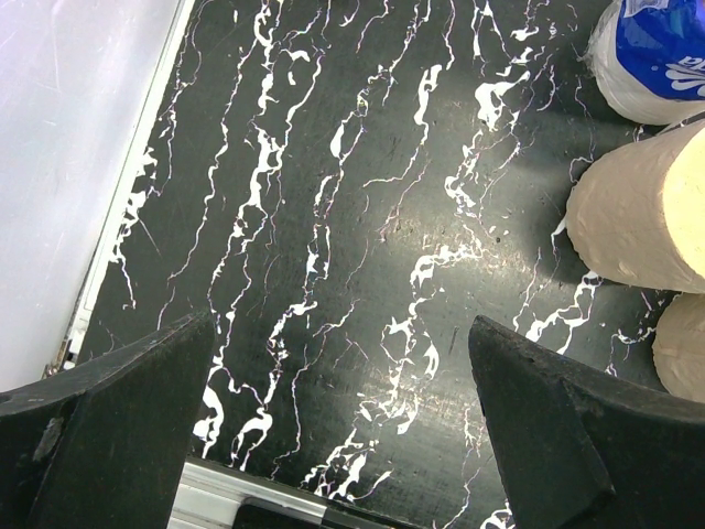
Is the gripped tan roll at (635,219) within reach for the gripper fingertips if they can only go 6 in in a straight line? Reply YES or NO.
NO
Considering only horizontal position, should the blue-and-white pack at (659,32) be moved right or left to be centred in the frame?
Left
